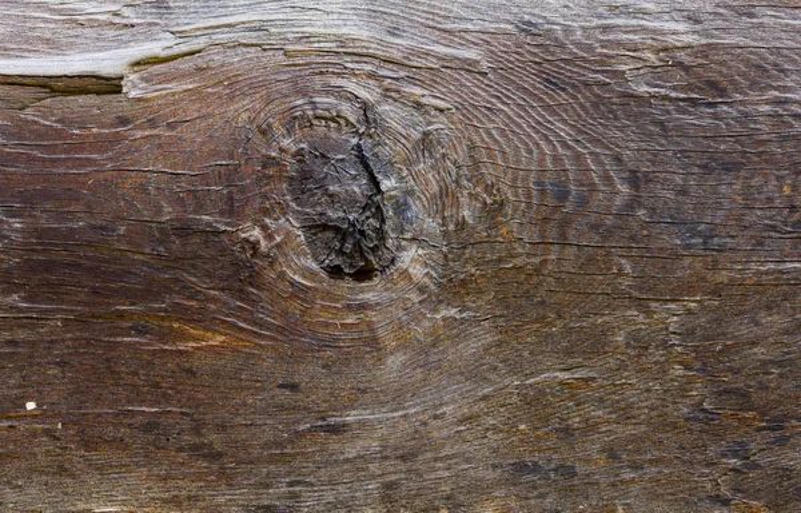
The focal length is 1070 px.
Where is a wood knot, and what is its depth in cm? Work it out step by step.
Pixel: (345, 202)
Edges: (326, 127), (365, 279)
Apparent size = sqrt((365 - 326)^2 + (279 - 127)^2) = 157 px
Actual size ≈ 5.5 cm
Depth = focal length * actual size / apparent size = 1070 * 5.5 / 157 = 37.5 cm
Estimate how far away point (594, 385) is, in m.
0.385
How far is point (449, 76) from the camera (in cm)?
37.8
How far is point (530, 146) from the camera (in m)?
0.377
